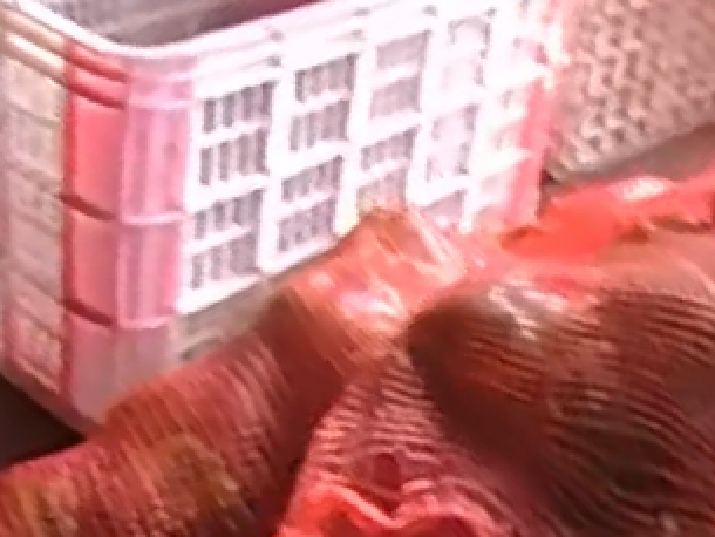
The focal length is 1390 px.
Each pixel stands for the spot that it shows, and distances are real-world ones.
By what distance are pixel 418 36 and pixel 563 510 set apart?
395 mm

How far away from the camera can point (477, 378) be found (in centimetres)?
75.1

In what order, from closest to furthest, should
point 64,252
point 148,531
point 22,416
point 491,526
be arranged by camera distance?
point 491,526, point 148,531, point 64,252, point 22,416

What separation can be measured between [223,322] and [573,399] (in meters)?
0.30

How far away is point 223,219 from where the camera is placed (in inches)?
35.33

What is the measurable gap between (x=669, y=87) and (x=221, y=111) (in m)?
0.68

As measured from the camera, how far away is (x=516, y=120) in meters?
1.13

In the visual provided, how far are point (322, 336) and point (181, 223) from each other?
0.373 ft

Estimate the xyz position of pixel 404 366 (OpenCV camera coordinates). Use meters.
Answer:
(0.026, 0.055, 0.776)

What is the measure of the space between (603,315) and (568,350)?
0.097 feet

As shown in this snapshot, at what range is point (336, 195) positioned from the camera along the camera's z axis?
3.259 feet

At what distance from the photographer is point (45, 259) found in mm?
918

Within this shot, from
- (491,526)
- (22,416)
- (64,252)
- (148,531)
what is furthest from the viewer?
(22,416)

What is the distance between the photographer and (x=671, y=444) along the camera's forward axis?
70.3cm

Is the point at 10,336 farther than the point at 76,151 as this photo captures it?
Yes

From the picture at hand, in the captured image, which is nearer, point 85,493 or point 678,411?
point 678,411

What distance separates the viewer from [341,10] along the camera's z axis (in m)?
0.90

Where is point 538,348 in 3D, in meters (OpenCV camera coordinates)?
(0.097, 0.043, 0.748)

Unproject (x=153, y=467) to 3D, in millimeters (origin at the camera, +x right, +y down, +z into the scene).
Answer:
(-119, 116, 817)

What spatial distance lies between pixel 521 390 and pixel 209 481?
190 millimetres

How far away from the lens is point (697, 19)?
136.5 centimetres

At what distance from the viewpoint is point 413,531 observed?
70.3 centimetres
